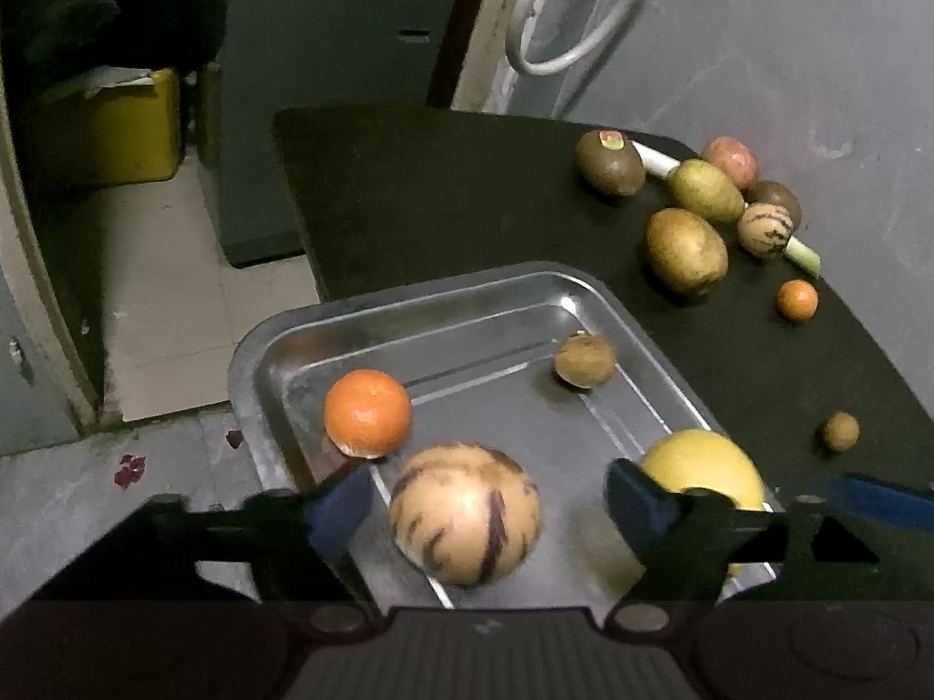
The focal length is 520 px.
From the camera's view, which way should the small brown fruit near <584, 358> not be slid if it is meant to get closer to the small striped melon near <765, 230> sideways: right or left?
Left.
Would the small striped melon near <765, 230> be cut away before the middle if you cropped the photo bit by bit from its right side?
Yes.
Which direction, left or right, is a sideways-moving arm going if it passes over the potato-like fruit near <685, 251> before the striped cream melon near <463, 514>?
Left.
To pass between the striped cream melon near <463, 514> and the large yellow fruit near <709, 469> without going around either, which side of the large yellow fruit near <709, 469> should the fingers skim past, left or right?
Left.
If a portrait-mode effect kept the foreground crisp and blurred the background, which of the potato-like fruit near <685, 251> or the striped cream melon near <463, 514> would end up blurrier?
The potato-like fruit.
